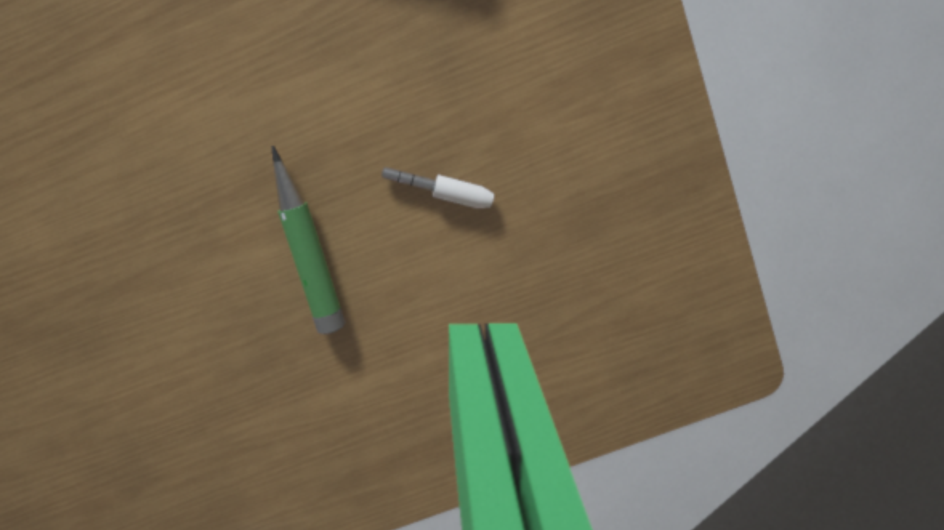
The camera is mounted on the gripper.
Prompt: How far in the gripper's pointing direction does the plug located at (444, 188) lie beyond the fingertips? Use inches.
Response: I'd say 8.1 in.

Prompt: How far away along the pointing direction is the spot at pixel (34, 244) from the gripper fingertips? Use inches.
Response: Around 8.6 in to go.

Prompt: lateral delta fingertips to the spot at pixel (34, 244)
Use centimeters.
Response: Should be 23.0 cm to the left.

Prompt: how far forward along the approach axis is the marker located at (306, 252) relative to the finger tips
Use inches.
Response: 7.9 in or so.

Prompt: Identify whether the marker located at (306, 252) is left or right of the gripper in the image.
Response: Should be left.

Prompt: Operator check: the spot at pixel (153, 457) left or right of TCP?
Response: Left, that's it.

